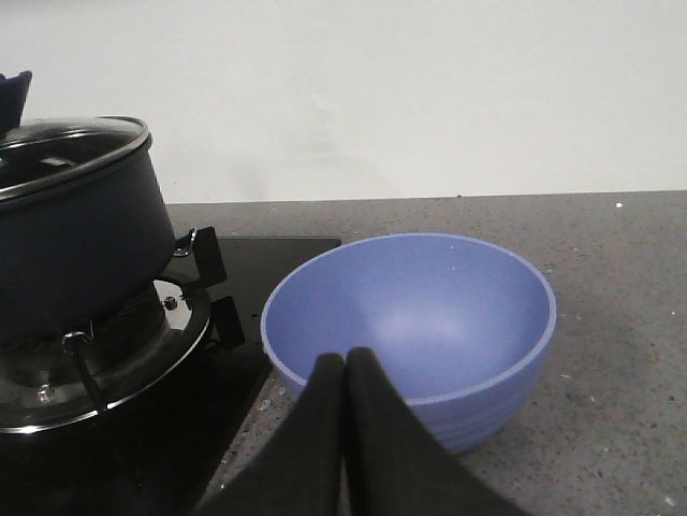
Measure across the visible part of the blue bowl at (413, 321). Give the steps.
Actual span ≈ 14.8 cm
Edge pixels: (281, 281), (539, 371)
Span in pixels = √((539 - 281)² + (371 - 281)²) = 273 px
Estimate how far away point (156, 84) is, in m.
0.596
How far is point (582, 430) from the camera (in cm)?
27.8
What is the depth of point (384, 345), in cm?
33.7
